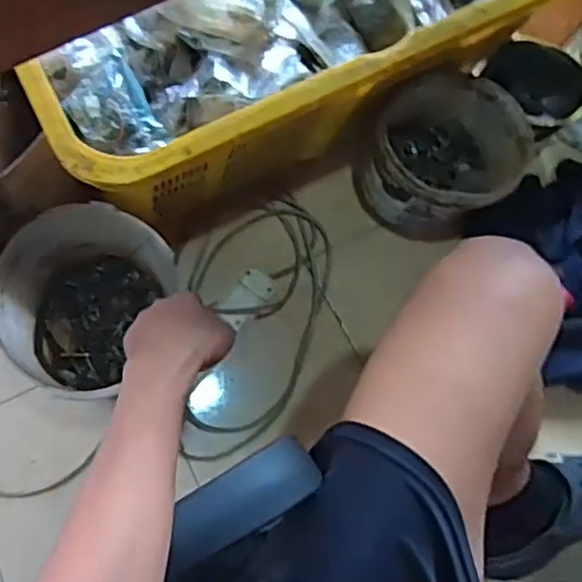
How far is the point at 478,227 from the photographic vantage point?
118.8 centimetres

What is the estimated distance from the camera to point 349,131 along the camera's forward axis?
1.01 metres

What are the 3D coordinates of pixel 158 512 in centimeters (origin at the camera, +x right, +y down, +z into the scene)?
(-8.8, 13.9, 43.7)

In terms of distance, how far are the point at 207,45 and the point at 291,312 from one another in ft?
1.42

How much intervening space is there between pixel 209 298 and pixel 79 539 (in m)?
0.67

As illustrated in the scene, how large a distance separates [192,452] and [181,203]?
14.36 inches

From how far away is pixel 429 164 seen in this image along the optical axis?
1.16 m

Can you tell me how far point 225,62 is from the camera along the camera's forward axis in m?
0.84

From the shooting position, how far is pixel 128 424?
453 mm

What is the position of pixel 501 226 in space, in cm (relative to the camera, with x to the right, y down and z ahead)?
(32.7, -11.3, 117.8)

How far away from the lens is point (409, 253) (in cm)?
110.2

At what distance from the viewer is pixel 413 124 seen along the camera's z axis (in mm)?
1178

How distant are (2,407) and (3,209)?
34.1cm

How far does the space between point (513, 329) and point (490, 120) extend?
64.3cm

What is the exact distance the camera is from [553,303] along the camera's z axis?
58.5 cm

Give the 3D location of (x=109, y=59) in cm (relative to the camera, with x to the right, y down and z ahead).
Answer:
(-24.4, -31.3, 84.3)

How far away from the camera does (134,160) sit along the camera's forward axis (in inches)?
27.51

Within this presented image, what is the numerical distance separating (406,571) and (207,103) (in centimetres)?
56.2
